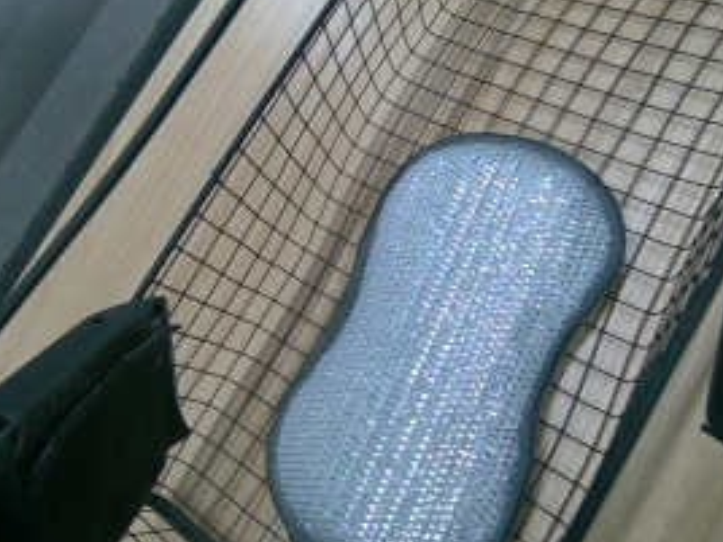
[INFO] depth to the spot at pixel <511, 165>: 224 millimeters.
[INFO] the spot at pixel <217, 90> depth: 319 millimeters.
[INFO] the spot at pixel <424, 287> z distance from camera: 220 millimeters.
